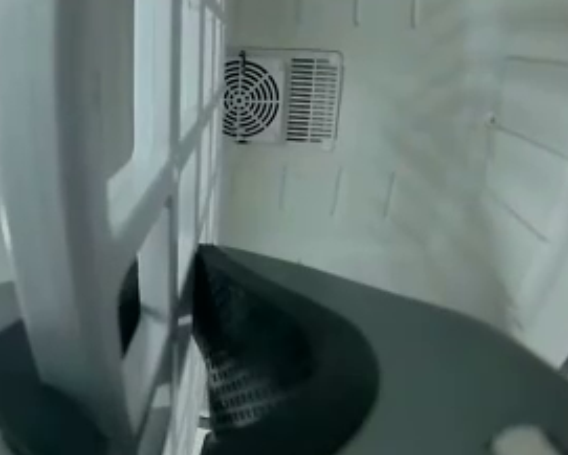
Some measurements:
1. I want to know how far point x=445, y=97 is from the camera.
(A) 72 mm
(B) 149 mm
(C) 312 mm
C
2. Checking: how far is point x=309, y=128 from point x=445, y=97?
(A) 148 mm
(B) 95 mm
A
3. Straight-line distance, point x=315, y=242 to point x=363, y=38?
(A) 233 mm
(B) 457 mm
A
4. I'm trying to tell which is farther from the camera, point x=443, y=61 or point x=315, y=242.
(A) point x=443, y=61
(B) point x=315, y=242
B
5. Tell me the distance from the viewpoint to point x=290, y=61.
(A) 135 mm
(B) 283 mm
B
